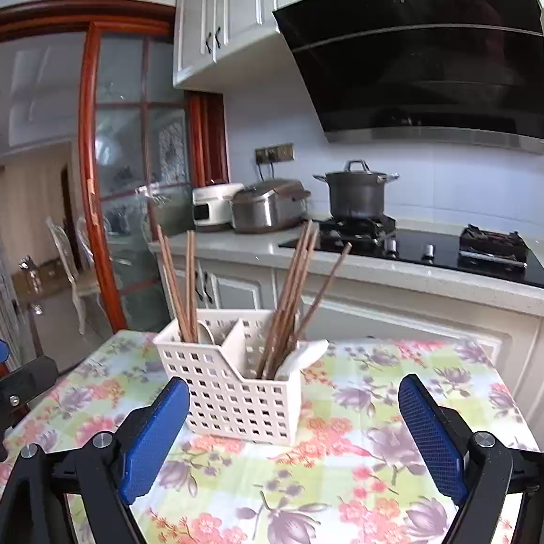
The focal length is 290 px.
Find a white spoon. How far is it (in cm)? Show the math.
Location: (307, 355)
Edge pixels: (275, 373), (328, 341)
Apparent size = sqrt((328 - 275)^2 + (373 - 341)^2) = 62 px
True size: about 6.7 cm
Depth = focal length * true size / apparent size = 290 * 6.7 / 62 = 31.3 cm
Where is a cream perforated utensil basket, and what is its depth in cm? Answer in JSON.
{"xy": [231, 404], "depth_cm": 30.7}
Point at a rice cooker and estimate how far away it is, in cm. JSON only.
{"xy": [210, 199], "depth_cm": 125.4}
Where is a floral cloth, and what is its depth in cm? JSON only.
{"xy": [341, 516], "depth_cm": 23.4}
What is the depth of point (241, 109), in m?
1.38
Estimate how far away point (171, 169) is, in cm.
144.6
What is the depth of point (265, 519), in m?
0.24
